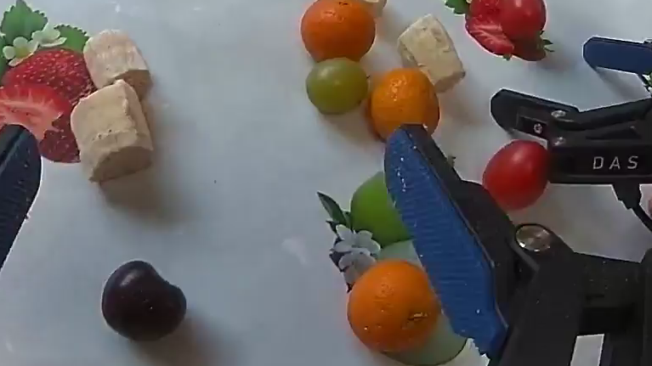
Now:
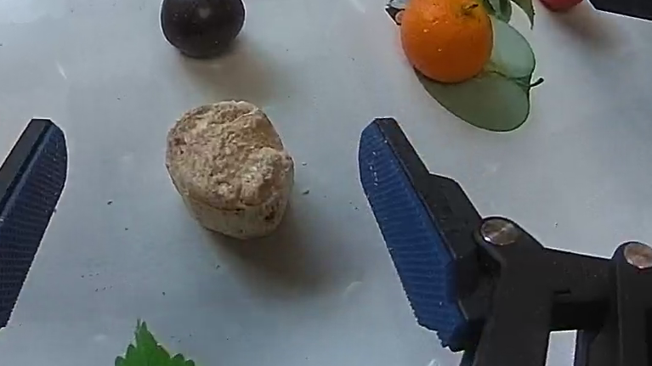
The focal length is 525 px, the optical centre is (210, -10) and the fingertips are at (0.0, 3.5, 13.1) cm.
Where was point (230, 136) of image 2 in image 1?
out of view
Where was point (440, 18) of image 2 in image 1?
[391, 292]
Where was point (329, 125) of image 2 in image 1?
out of view
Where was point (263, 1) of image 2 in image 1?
[203, 263]
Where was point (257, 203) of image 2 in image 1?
out of view
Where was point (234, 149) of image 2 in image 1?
out of view
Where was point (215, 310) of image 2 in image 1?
out of view
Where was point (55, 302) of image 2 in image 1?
out of view
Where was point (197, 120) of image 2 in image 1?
out of view
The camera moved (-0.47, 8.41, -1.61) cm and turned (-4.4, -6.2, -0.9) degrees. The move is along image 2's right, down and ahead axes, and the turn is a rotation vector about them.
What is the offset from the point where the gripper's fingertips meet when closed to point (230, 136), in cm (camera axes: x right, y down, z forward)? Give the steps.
Same point in image 1: out of view, so can't triangulate
Depth ≈ 13.5 cm
Right of the camera = (x − centre x) × depth / focal length = (230 − 210) × 13.5 / 525 = 0.5 cm
Down from the camera = (y − centre y) × depth / focal length = (136 − (-10)) × 13.5 / 525 = 3.8 cm
From the fingertips = (right, down, depth) − fingertips = (0.5, 3.8, 13.5) − (0.0, 3.5, 13.1) = (0.5, 0.3, 0.4) cm
Would closing now pinch that exact spot? yes
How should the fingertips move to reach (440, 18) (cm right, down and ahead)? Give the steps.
Same point in image 1: (391, 292)
Lens distortion: too large to triangulate
Depth ≈ 16.6 cm
Right of the camera ≈ 7.8 cm
Down from the camera ≈ 1.0 cm
From the fingertips = (right, down, depth) − fingertips = (7.8, 1.0, 16.6) − (0.0, 3.5, 13.1) = (7.8, -2.5, 3.5) cm
Would closing now pinch that exact spot? no
